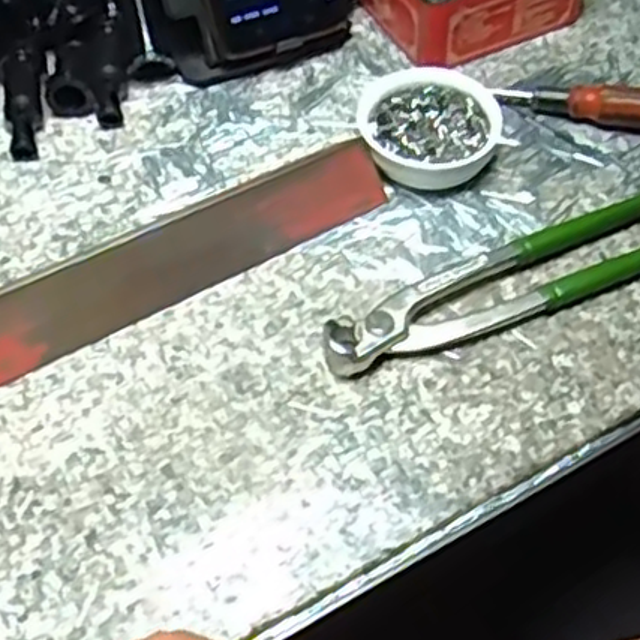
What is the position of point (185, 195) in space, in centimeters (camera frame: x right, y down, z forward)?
(-6.7, -6.4, 49.3)

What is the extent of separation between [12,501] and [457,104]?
0.29 m

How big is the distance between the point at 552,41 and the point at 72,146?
0.29 m

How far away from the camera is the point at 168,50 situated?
53.9 centimetres

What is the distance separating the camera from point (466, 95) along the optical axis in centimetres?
49.8

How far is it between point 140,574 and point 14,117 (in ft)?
0.84

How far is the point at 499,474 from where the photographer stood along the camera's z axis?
1.288 ft

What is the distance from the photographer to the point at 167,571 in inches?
14.82

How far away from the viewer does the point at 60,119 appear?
1.728 feet

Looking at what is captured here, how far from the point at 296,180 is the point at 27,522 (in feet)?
0.63

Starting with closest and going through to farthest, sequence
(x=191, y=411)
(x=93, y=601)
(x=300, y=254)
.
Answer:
(x=93, y=601), (x=191, y=411), (x=300, y=254)

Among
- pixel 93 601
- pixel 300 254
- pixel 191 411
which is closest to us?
pixel 93 601

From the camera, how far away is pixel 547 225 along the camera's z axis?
473 mm

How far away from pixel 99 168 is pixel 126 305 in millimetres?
96

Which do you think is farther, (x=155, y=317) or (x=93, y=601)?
(x=155, y=317)

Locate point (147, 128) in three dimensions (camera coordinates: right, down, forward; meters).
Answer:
(-0.090, -0.103, 0.522)

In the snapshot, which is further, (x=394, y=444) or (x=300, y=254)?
(x=300, y=254)

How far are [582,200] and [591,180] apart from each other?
0.02m

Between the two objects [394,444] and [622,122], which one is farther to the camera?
[622,122]

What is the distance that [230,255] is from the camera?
1.506ft

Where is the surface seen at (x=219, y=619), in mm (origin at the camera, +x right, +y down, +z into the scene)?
(-36, 110, 364)

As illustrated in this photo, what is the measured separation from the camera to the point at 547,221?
1.555 ft

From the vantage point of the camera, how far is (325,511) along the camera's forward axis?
386mm
